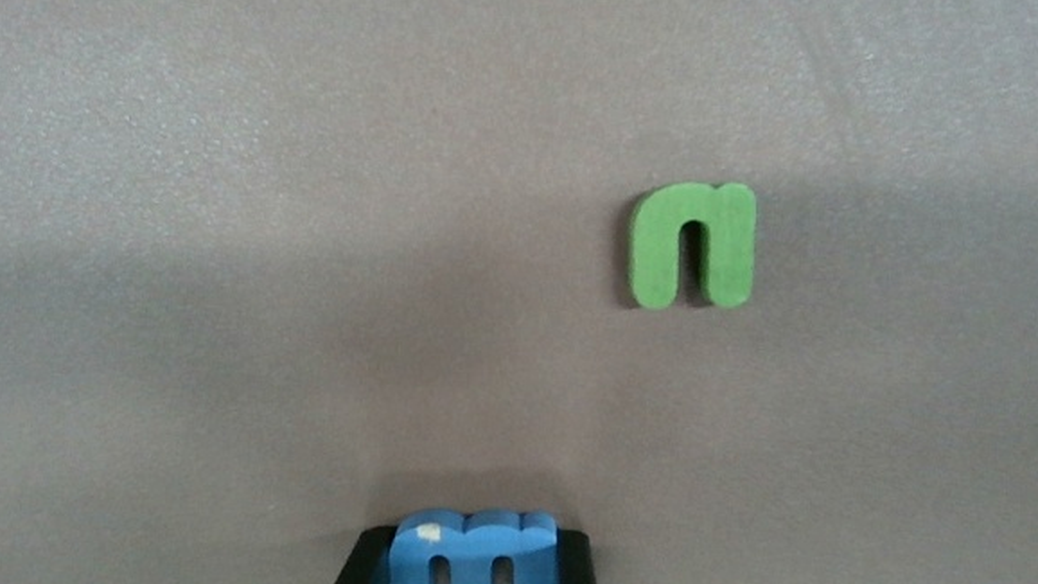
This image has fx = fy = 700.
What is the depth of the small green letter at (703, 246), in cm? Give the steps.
Actual size ≈ 2.3 cm
Edge pixels: (631, 246), (753, 246)
Size in the image = 753 - 631 = 122 px
Distance from the camera = focal length · actual size / size in the image = 700 · 2.3 / 122 = 13.2 cm
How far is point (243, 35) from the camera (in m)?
0.135
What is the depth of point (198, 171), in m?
0.140
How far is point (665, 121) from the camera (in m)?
0.136
